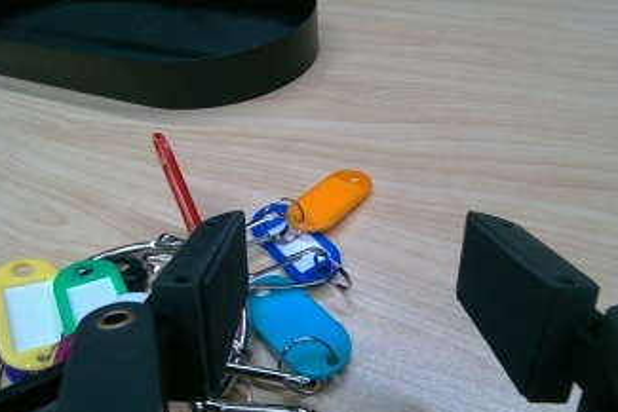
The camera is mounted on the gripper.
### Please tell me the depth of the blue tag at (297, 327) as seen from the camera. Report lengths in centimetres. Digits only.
13.6

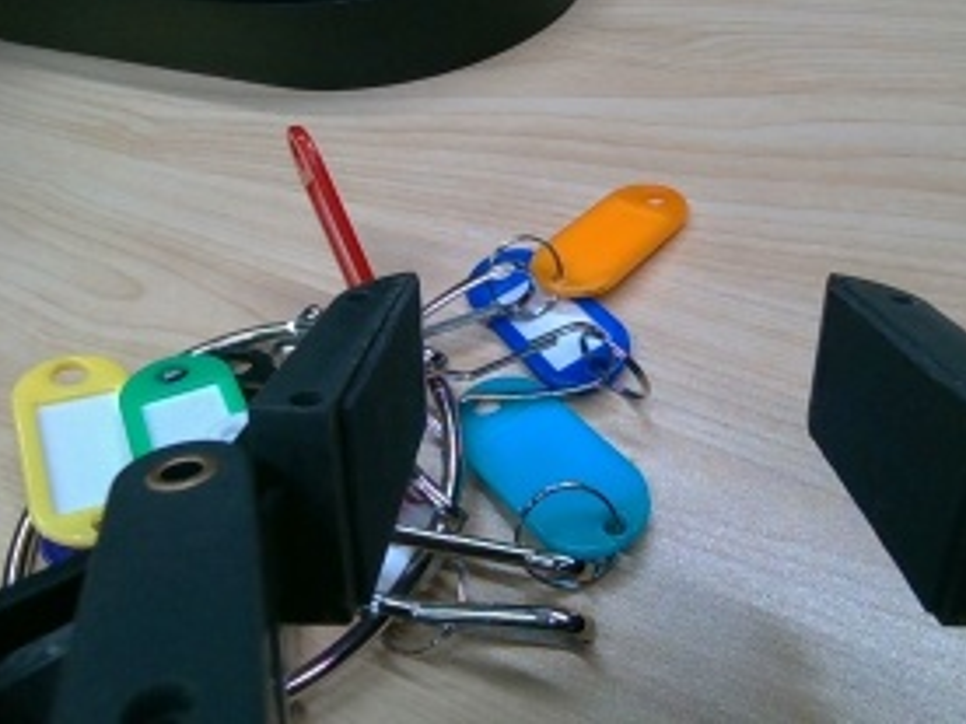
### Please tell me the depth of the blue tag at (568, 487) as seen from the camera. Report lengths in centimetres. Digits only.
13.0

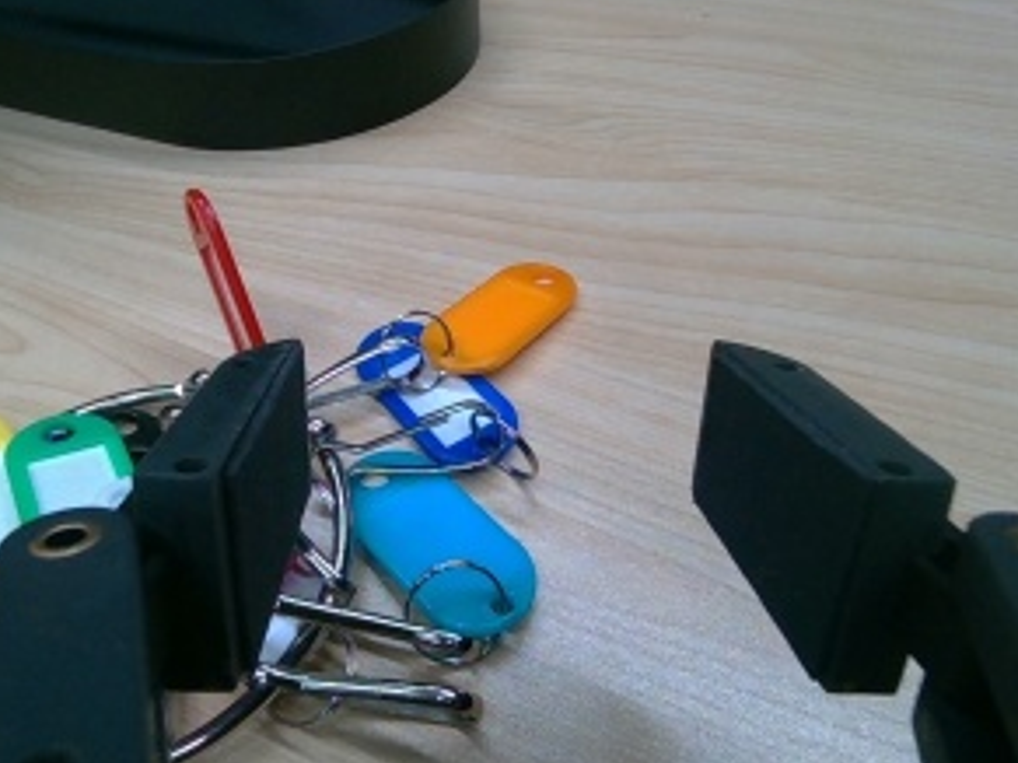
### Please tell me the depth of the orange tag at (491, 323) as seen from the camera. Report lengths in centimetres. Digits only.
18.0

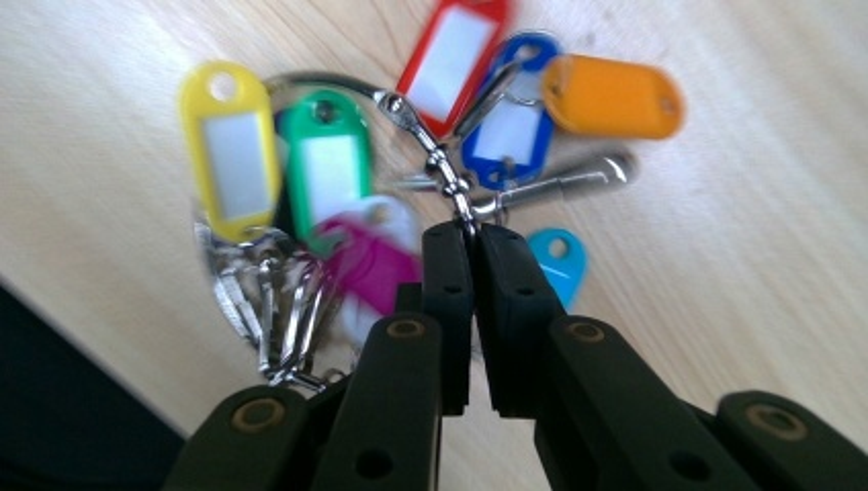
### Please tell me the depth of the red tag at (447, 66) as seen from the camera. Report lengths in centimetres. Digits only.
12.2

